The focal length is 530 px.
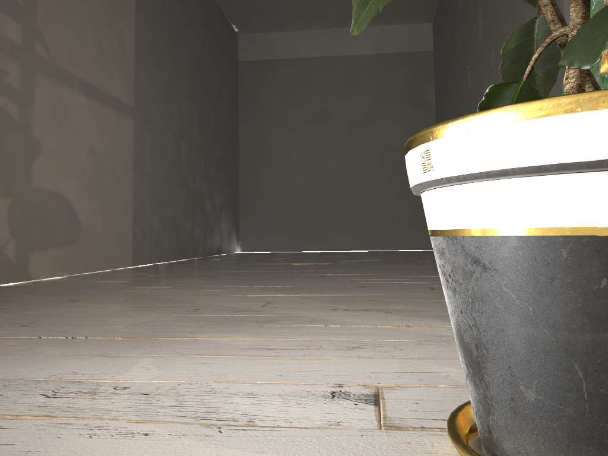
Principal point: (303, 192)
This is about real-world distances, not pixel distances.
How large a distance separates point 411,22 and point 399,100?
3.41ft

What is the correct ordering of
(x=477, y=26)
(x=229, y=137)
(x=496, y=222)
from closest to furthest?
(x=496, y=222) < (x=477, y=26) < (x=229, y=137)

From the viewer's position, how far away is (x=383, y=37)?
7.04 meters

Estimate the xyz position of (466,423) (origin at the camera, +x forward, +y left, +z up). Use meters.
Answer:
(0.52, -0.16, -0.23)

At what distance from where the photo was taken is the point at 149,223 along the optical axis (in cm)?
413

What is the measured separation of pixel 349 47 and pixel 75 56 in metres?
4.57

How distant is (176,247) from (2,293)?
264 centimetres

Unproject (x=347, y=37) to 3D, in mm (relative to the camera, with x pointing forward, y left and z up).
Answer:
(7096, -590, 2094)

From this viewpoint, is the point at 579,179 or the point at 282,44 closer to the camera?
the point at 579,179

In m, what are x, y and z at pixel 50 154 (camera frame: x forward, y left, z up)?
(2.84, 1.37, 0.21)

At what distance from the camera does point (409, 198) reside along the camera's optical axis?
269 inches

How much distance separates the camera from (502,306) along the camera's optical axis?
393 millimetres

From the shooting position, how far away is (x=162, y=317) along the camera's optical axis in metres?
1.36

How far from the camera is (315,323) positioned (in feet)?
4.06

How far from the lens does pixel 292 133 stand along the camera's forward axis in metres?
7.08

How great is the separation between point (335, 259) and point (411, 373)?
12.5 ft

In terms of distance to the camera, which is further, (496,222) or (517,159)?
(496,222)

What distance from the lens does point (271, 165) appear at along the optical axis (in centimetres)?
708

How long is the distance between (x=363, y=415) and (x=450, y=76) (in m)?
5.43

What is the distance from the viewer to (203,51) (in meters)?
5.67

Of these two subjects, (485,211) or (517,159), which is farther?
(485,211)

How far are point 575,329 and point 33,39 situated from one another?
2985mm

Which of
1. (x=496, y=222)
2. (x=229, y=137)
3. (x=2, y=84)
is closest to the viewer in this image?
(x=496, y=222)
